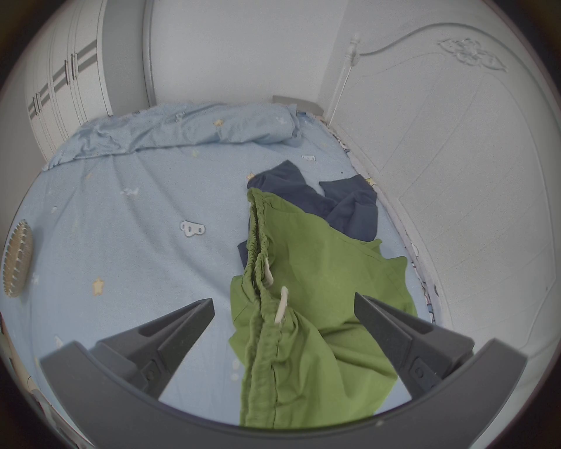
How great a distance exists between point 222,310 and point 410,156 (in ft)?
1.944

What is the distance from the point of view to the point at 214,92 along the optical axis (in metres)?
0.994

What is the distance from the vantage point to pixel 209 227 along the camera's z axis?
276 mm

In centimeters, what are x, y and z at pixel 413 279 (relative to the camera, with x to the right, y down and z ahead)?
(33.4, 13.4, 28.6)

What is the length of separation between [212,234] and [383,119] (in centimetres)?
65.8

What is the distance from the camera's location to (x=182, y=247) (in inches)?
9.56

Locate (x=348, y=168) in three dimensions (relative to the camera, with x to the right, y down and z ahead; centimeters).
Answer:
(25.1, -20.5, 50.1)

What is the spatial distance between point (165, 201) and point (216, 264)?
19.7cm

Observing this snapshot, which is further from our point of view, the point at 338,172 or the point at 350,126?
the point at 350,126

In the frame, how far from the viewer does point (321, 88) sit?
102.9 cm

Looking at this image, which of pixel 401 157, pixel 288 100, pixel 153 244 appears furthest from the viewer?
pixel 288 100

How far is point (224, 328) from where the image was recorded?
187 millimetres

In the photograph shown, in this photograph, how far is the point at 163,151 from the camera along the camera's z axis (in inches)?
15.43

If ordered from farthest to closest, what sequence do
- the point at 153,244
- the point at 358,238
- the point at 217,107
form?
1. the point at 217,107
2. the point at 358,238
3. the point at 153,244

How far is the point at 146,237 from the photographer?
235 mm

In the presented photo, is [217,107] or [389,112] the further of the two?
[217,107]

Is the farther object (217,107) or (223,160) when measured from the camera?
(217,107)

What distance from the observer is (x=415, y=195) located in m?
0.334

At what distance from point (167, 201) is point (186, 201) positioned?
4.7 centimetres

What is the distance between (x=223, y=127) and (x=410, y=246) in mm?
679

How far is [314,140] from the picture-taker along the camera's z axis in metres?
0.582

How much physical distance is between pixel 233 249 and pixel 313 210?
0.191m

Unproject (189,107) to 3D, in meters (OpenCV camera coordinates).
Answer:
(-0.372, -0.486, 0.468)
